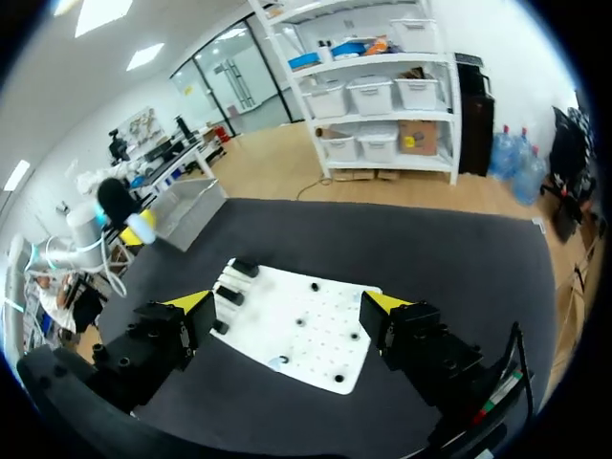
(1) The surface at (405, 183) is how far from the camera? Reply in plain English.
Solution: Relative to the camera, the surface at (405, 183) sits at a depth of 1.43 meters.
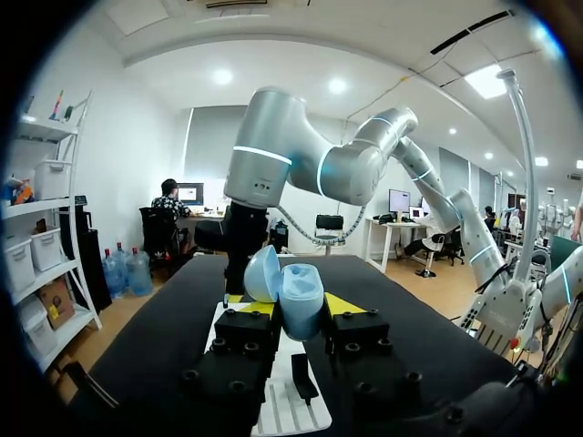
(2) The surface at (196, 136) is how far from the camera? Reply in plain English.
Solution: Relative to the camera, the surface at (196, 136) sits at a depth of 2.57 meters.
